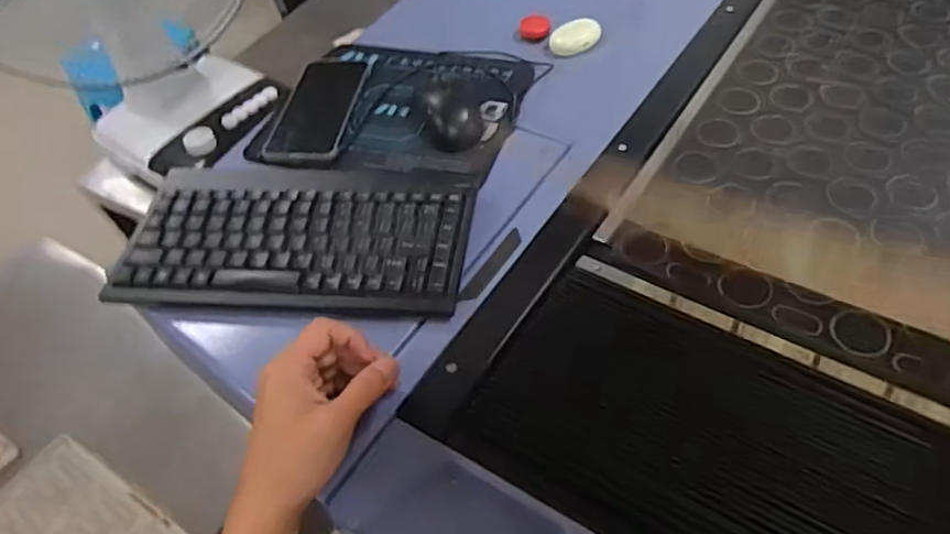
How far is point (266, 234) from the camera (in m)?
0.563
